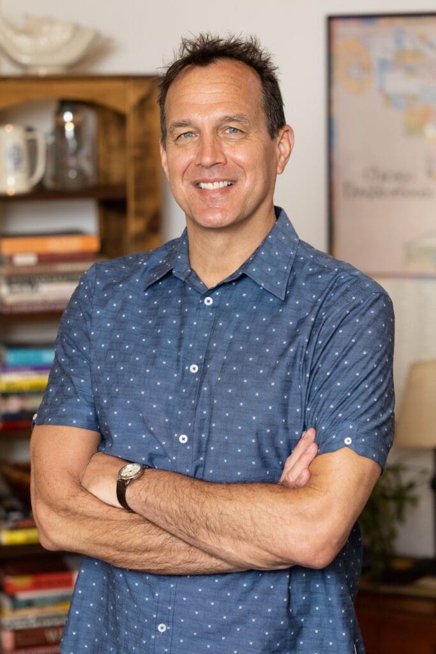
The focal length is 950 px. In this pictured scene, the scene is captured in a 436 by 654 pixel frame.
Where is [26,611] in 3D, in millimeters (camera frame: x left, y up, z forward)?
(560, -832, 2793)

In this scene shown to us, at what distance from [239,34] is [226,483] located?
187cm

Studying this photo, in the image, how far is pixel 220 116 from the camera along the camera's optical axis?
1.63 m

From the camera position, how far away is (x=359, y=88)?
2.99 meters

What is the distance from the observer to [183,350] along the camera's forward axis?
1616mm

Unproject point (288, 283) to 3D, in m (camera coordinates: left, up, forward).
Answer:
(-0.12, 0.07, 1.61)

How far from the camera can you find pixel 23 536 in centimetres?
276

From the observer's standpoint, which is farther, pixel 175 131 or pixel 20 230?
pixel 20 230

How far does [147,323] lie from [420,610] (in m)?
1.53

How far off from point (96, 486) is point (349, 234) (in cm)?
168

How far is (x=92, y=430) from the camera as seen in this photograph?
1.67 metres

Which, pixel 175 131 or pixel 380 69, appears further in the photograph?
pixel 380 69

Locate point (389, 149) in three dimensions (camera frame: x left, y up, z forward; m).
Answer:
(-0.54, 0.56, 3.01)

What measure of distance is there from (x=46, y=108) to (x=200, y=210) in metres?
1.59

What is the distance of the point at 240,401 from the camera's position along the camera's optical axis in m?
1.54

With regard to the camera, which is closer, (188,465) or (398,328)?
(188,465)

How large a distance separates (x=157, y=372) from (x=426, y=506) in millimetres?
1736

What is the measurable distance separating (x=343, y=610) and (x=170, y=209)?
5.85ft

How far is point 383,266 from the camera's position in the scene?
3045 millimetres

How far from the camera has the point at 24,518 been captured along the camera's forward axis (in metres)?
2.76

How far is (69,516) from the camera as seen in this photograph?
1.59 m
